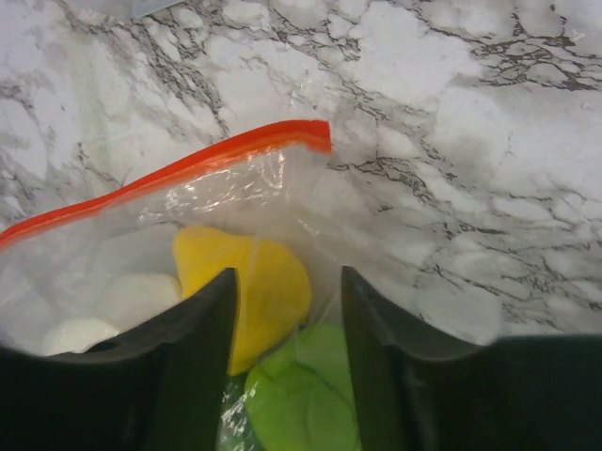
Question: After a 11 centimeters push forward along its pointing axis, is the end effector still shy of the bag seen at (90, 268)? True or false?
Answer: False.

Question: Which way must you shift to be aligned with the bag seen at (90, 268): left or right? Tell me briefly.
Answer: It's left for the bag seen at (90, 268).

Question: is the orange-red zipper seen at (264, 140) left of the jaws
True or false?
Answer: True.

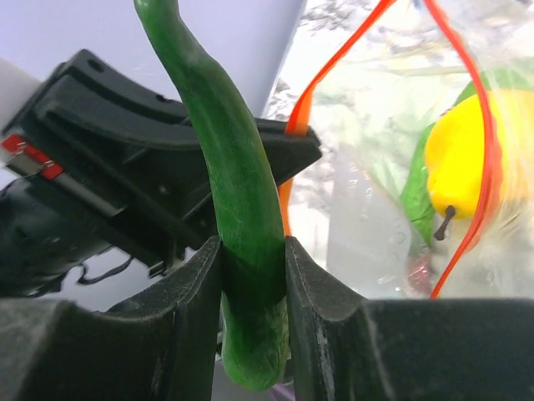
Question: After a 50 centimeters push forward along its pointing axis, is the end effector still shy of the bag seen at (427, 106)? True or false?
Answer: False.

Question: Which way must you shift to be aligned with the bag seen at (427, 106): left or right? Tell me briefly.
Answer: It's right for the bag seen at (427, 106).

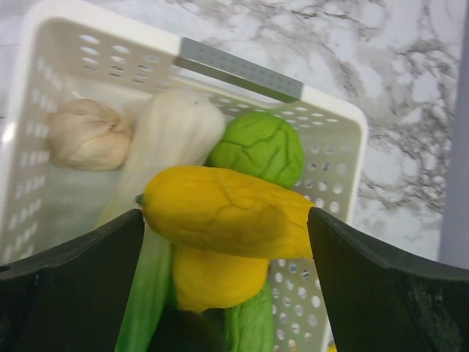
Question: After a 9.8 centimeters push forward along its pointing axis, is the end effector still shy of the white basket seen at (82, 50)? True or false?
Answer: False.

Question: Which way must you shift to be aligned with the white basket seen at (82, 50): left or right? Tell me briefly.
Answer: It's left for the white basket seen at (82, 50).

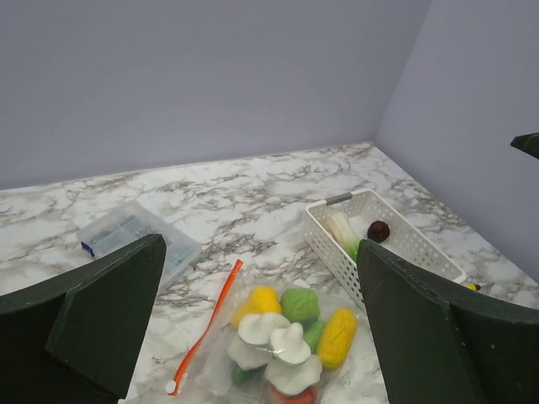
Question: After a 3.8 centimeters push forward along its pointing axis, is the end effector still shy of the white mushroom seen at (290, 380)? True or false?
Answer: False.

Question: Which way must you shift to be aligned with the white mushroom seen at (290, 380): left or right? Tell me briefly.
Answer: It's right for the white mushroom seen at (290, 380).

